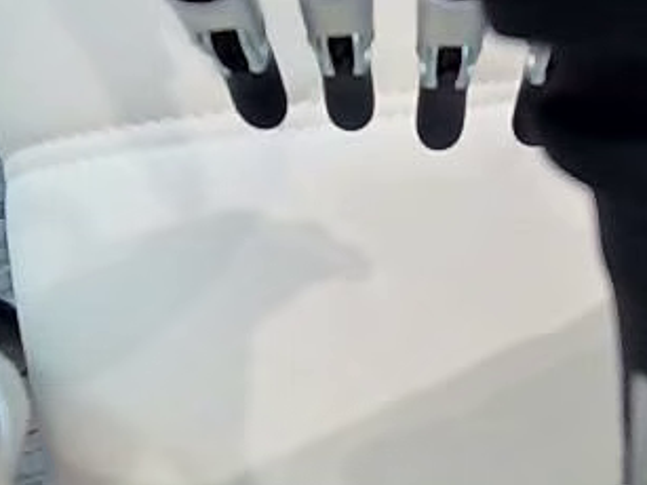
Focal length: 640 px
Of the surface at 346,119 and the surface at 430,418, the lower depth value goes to the surface at 346,119.
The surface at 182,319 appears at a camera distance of 19.2 cm.
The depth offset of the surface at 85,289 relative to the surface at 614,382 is -3.3 cm.
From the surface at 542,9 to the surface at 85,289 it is 17.5 cm.
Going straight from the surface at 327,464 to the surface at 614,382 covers 11.6 cm.
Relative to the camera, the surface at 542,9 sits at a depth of 5.2 cm.
